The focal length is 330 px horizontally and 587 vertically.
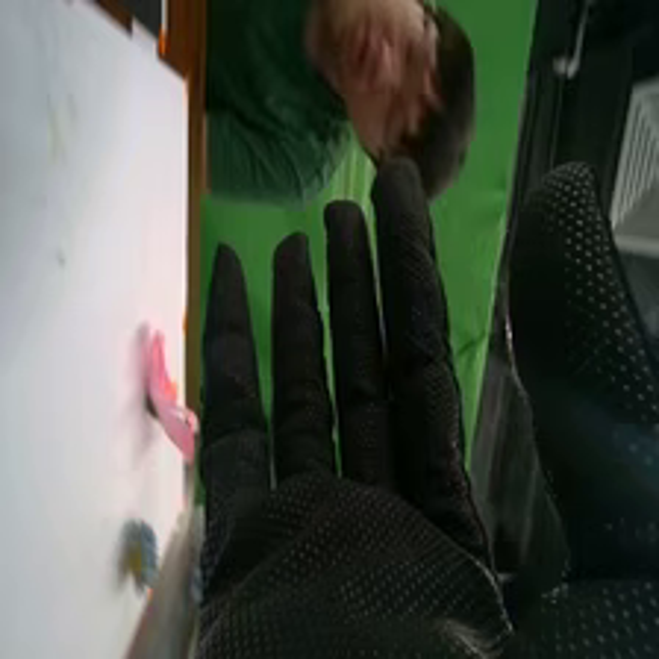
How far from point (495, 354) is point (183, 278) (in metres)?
2.653

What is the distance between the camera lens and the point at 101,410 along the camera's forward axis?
0.235 m

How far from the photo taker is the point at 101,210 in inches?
8.70

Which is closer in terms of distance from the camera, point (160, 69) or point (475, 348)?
point (160, 69)

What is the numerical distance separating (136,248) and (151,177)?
41mm

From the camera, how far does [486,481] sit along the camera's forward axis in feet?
8.424

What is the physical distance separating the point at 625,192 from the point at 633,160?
90 mm

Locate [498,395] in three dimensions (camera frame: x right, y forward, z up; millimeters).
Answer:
(1267, 2527, -294)

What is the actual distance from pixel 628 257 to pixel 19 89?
219.2cm

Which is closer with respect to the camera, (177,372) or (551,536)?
(177,372)

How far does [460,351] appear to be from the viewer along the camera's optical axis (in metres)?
1.477

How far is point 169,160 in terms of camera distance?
12.58 inches

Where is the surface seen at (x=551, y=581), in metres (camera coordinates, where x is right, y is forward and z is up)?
(1.362, 2.049, -0.889)

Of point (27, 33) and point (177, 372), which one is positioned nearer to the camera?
point (27, 33)

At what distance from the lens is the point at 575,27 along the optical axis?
2.143 m

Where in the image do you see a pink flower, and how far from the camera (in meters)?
[169,398], 0.302 meters

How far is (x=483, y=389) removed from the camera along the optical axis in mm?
2664

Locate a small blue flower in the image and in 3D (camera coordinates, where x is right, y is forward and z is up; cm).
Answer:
(136, 554), at (-16.5, 27.8, -10.8)

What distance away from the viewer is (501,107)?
1.389m
